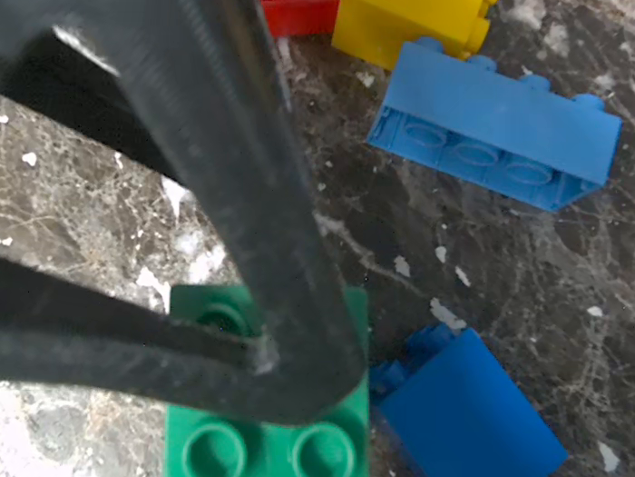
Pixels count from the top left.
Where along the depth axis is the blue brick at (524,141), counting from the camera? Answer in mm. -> The depth is 168 millimeters.
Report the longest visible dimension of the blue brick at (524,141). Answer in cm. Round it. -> I'd say 6 centimeters.
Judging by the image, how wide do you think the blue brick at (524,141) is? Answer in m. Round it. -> Close to 0.03 meters.
